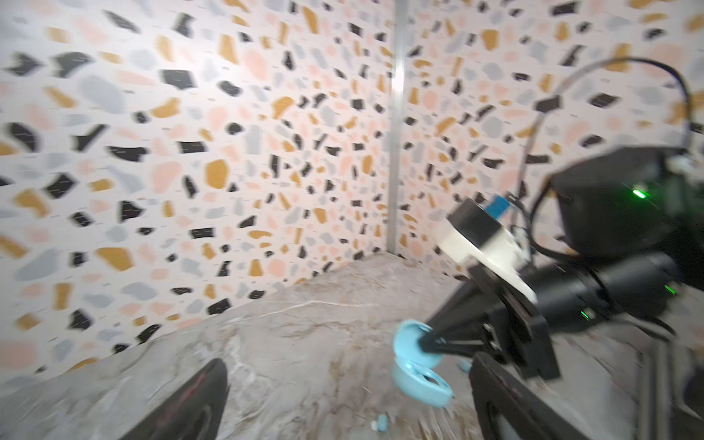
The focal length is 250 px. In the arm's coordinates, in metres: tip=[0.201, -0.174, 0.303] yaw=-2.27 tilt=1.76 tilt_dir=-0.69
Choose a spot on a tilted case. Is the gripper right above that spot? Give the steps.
Tilted case: pixel (418, 380)
Spot straight below the gripper: below the image
Error right in the image ≈ 0.069 m
Error up in the image ≈ 0.105 m
Image right, in the arm's axes = (cos(yaw), sin(yaw)) = (cos(-2.27), sin(-2.27)) = (-0.644, -0.765)
Image up, in the arm's axes = (-sin(yaw), cos(yaw)) = (0.765, -0.644)
Move = error right · image right + error up · image up = 0.069 · (-0.644, -0.765) + 0.105 · (0.765, -0.644) = (0.036, -0.120) m
Target = tip + move = (0.201, -0.174) + (0.036, -0.120) = (0.237, -0.294) m
Length of the move = √(0.036² + (-0.120)²) = 0.125 m
Lined up (within 0.02 m)? 0.125 ≥ 0.02, so no
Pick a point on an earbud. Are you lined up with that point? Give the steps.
Earbud: pixel (380, 422)
Spot straight below the gripper: below the image
Error right in the image ≈ 0.055 m
Error up in the image ≈ 0.196 m
Image right, in the arm's axes = (cos(yaw), sin(yaw)) = (cos(-2.27), sin(-2.27)) = (-0.644, -0.765)
Image up, in the arm's axes = (-sin(yaw), cos(yaw)) = (0.765, -0.644)
Move = error right · image right + error up · image up = 0.055 · (-0.644, -0.765) + 0.196 · (0.765, -0.644) = (0.115, -0.168) m
Target = tip + move = (0.201, -0.174) + (0.115, -0.168) = (0.316, -0.342) m
Length of the move = √(0.115² + (-0.168)²) = 0.204 m
Lined up (within 0.02 m)? 0.204 ≥ 0.02, so no
